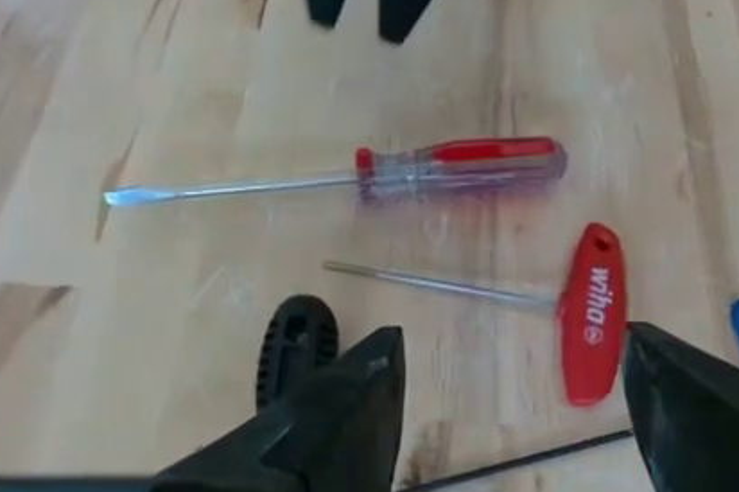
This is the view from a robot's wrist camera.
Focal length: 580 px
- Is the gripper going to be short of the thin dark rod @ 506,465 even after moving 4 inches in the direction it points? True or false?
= False
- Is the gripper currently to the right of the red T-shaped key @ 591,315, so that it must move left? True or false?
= False
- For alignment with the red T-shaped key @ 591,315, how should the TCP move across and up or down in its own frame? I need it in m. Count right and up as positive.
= 0.042, -0.048
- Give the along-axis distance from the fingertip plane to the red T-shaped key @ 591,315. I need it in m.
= 0.110
